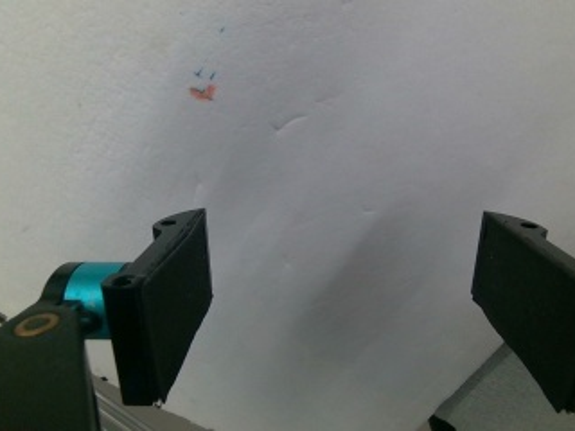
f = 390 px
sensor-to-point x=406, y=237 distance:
5.4 inches
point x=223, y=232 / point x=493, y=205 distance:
3.8 inches
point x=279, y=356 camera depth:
6.1 inches
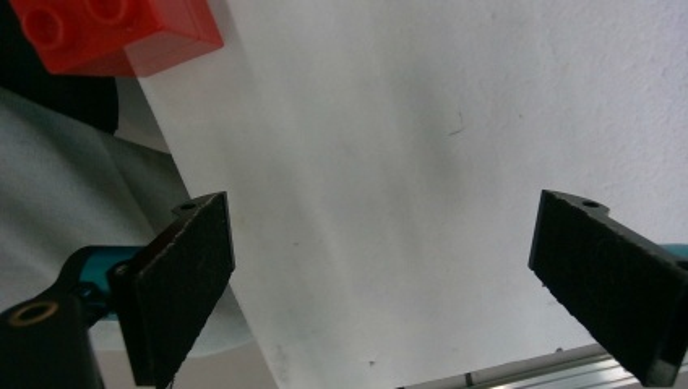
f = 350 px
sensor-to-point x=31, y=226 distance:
8.1 inches
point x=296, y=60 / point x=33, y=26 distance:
2.6 inches
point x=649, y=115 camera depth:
4.8 inches
